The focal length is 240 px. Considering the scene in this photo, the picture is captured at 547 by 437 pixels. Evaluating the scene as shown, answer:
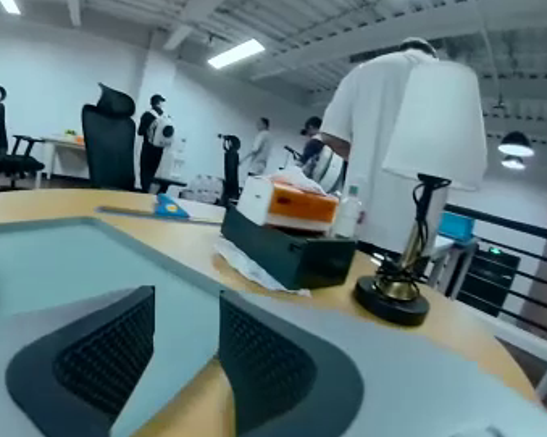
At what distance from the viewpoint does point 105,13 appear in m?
2.388

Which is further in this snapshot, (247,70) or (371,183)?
(247,70)

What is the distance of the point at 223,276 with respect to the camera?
370 millimetres

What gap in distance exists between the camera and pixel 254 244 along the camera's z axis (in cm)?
45.1

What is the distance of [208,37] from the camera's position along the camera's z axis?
127.97 inches

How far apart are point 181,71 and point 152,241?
4.434m

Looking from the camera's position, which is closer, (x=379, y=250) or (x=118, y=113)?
(x=379, y=250)

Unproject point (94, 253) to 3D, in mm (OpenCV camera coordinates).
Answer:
(-248, 62, 288)

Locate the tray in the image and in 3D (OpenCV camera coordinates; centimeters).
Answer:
(57, 253), at (-27.8, 6.2, 24.3)

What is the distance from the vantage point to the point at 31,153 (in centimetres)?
232.9

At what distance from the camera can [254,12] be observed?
2.674 m

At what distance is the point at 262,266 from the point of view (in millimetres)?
427

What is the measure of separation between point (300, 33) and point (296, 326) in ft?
13.800

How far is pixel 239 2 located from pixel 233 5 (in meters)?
0.125

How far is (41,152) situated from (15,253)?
12.807 ft

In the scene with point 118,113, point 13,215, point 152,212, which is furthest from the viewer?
point 118,113

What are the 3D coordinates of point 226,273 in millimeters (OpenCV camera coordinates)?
(-70, 88, 386)

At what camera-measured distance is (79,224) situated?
0.344m
